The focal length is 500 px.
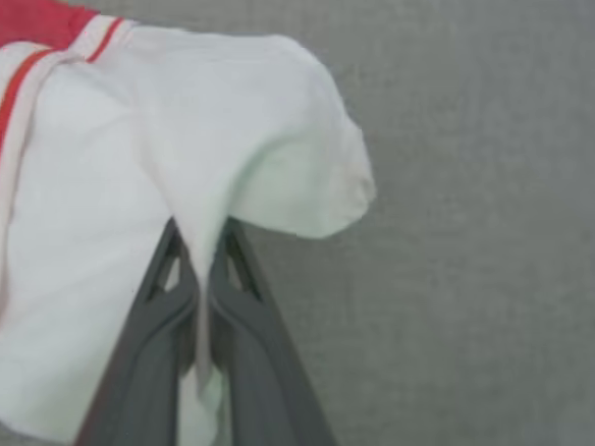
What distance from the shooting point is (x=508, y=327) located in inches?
7.31

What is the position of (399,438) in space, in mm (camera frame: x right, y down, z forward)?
(32, 69, 172)

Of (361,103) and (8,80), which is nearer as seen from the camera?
(8,80)

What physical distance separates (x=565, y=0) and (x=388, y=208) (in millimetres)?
121

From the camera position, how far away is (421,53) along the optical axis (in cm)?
20.0

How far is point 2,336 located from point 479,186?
0.166 metres

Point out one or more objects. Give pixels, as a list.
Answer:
- white sleeve (117, 172)

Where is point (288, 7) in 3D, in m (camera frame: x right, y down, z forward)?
(-0.003, -0.084, 0.191)

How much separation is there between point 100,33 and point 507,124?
152mm

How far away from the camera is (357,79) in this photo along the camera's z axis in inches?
7.55

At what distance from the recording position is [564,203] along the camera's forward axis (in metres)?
0.199

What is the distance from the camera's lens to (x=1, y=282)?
5.10 inches

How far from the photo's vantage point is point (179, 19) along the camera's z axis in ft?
0.591

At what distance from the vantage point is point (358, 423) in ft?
0.562

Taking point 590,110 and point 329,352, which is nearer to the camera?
point 329,352

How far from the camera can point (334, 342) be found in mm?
174

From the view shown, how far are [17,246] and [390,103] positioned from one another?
0.457 feet

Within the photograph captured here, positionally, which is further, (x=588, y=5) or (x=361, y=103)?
(x=588, y=5)
